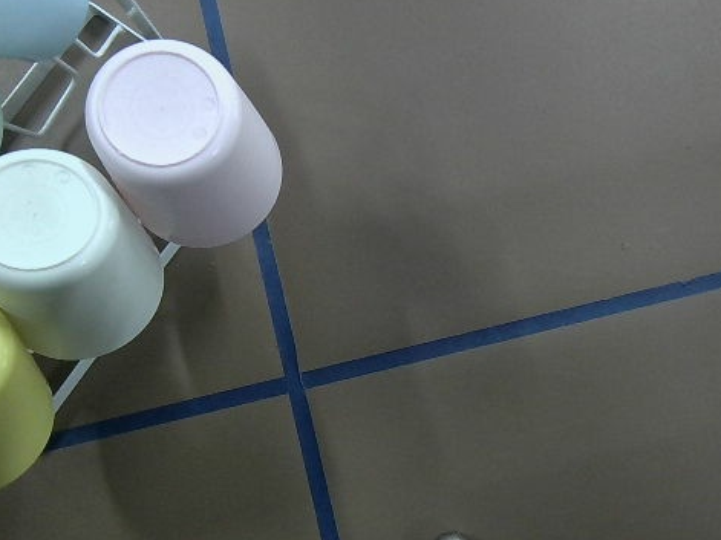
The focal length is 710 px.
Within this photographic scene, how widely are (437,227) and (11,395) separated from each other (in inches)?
9.27

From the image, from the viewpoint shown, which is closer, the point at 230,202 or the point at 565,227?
the point at 230,202

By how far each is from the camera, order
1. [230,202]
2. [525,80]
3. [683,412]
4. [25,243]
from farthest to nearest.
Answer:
[525,80]
[683,412]
[230,202]
[25,243]

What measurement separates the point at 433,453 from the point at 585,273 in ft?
0.447

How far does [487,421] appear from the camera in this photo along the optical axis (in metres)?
0.400

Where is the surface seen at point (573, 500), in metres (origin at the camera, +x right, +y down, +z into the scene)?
(0.120, 0.131, 0.392)

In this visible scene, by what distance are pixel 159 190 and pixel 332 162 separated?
161 mm

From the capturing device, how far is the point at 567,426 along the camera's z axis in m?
0.397

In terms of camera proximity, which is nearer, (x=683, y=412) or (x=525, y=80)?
(x=683, y=412)

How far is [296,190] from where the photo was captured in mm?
421

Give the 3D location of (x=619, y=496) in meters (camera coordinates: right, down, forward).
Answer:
(0.146, 0.128, 0.391)

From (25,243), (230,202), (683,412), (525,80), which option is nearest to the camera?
(25,243)

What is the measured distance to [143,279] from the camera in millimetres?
311

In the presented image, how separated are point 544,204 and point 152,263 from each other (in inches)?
8.74

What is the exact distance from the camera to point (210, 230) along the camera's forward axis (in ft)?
1.036

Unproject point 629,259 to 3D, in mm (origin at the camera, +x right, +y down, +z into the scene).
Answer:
(157, -6, 407)

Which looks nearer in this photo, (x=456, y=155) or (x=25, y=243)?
(x=25, y=243)

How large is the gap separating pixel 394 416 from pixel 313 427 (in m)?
0.046

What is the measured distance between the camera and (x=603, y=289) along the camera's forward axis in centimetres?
40.6

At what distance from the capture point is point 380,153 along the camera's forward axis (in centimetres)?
42.2

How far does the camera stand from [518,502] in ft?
1.290

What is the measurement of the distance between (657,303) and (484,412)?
0.390 ft

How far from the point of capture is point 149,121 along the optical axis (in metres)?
0.269
